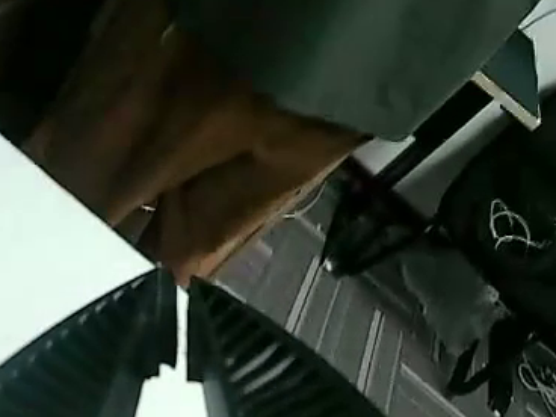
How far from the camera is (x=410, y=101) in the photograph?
0.808 metres

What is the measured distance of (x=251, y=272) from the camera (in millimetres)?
1848

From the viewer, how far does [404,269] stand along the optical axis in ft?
7.465

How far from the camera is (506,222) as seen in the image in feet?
6.092

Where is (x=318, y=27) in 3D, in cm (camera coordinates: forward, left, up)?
(70.8, -4.1, 18.7)

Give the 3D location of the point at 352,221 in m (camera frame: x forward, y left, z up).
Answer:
(2.178, -0.234, -0.040)

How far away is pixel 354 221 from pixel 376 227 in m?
0.085

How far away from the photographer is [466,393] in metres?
2.088

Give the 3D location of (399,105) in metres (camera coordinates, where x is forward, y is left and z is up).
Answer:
(0.813, -0.142, 0.122)

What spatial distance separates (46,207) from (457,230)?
1.555 m

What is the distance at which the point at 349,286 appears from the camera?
2073 mm

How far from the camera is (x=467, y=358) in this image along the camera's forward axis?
2.152 meters

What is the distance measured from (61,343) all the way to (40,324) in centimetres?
38.3

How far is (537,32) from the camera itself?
6.091 ft

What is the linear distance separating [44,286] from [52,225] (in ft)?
0.186

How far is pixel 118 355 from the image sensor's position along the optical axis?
0.352ft

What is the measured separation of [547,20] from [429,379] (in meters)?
1.036
